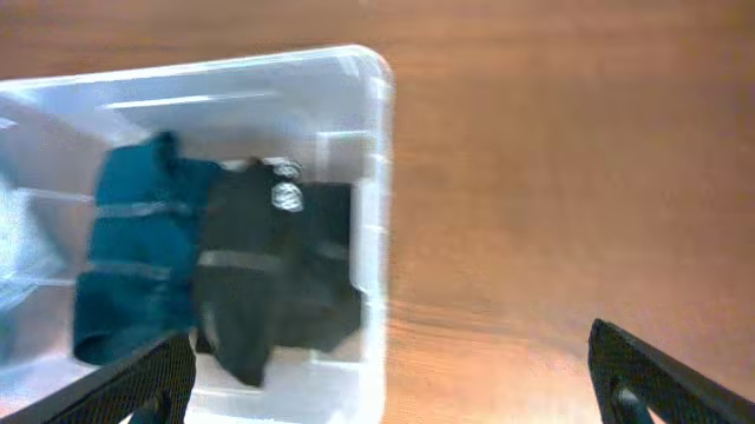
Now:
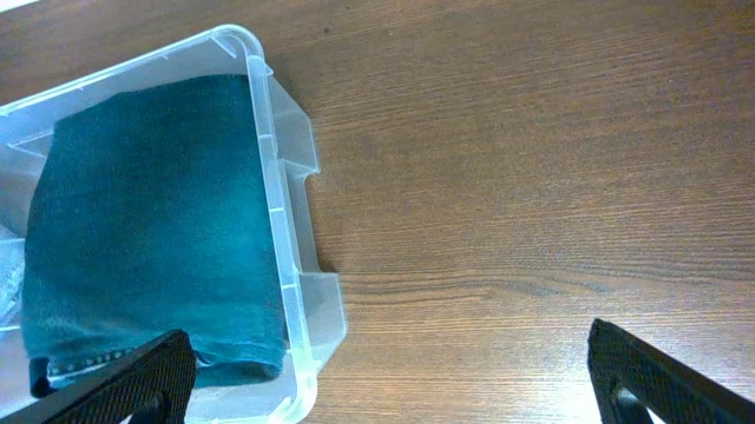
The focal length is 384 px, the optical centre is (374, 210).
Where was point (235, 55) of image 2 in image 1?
[357, 74]
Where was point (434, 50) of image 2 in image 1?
[518, 104]
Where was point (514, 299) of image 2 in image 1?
[558, 356]
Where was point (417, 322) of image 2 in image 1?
[457, 359]
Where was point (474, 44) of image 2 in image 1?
[558, 106]
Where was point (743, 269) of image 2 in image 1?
out of view
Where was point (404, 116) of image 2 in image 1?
[478, 159]
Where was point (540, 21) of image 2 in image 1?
[624, 99]
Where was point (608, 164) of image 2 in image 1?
[669, 244]
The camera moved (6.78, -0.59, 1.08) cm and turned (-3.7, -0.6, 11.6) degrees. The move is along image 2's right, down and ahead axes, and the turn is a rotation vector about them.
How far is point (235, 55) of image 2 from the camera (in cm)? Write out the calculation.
Same point in image 1: (357, 74)
Lens distortion: small
With the camera's turn undone = (357, 74) rotated by (3.7, 0.6, -11.6) degrees = (330, 52)
Parallax in x = 330 - 235 = 95 px
Pixels from centre = 330 - 374 = -44 px
Depth = (focal length · move right - pixels from centre · move ahead) / parallax = (384 · 6.78 - (-44) · 1.08) / 95 = (2603.52 - (-47.52)) / 95 = 2651.04 / 95 = 27.9 cm
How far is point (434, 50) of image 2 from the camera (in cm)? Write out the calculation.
Same point in image 1: (518, 104)
Lens distortion: small
With the camera's turn undone = (518, 104) rotated by (3.7, 0.6, -11.6) degrees = (498, 48)
Parallax in x = 498 - 434 = 64 px
Pixels from centre = 498 - 374 = 124 px
Depth = (focal length · move right - pixels from centre · move ahead) / parallax = (384 · 6.78 - 124 · 1.08) / 64 = (2603.52 - 133.92) / 64 = 2469.6 / 64 = 38.6 cm
